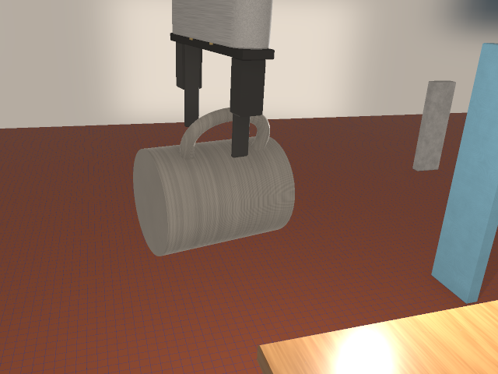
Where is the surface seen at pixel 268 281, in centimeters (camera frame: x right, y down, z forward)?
(8.7, 43.0, 208.6)

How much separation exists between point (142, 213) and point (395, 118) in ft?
17.47

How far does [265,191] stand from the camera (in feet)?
1.13

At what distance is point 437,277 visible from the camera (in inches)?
84.67

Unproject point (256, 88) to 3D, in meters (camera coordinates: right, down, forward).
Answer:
(0.005, -0.062, 0.289)

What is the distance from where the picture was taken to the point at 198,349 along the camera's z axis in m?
1.66

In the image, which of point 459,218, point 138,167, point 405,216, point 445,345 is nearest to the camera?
point 138,167

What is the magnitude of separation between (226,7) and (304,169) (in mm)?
3291

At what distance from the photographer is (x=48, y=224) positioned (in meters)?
2.51

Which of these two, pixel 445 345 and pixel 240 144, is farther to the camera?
pixel 445 345

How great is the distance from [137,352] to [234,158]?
148.2 centimetres

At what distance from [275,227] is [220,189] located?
0.07m

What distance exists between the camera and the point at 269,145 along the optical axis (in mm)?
362

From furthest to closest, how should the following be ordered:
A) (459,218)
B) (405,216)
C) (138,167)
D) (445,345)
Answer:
1. (405,216)
2. (459,218)
3. (445,345)
4. (138,167)

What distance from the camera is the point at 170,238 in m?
0.32

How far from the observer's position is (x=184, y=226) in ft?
1.04

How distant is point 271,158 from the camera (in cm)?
35.2

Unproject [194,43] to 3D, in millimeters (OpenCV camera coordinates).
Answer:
(-39, -102, 327)

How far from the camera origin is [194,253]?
228.9 centimetres

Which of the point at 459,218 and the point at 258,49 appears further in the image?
the point at 459,218

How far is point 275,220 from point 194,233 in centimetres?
7.0

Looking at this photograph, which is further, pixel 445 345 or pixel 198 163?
pixel 445 345

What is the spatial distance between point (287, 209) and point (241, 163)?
54 mm
